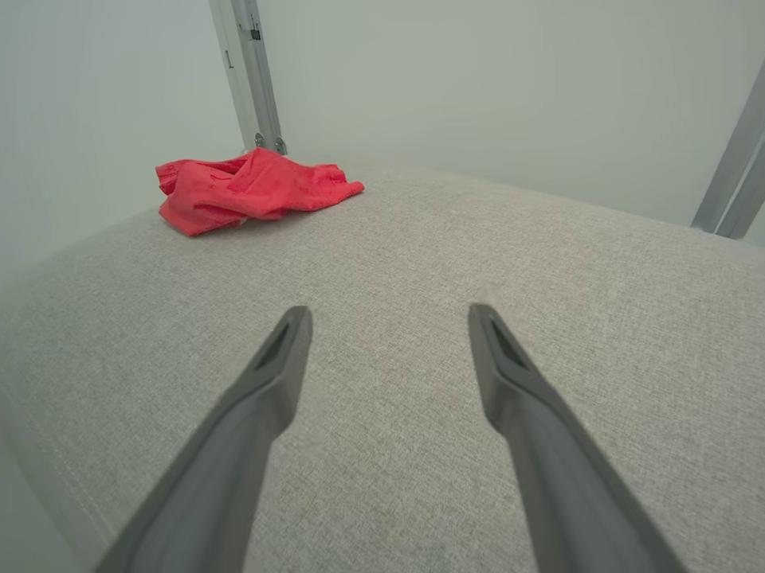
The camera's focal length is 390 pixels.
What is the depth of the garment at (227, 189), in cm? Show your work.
Physical size ≈ 19.0 cm
Endpoints: (163, 202), (338, 168)
Apparent size = sqrt((338 - 163)^2 + (202 - 168)^2) = 178 px
Distance = focal length * physical size / apparent size = 390 * 19.0 / 178 = 41.6 cm
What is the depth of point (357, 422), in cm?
22.4
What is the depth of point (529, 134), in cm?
70.0
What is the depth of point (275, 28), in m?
0.918
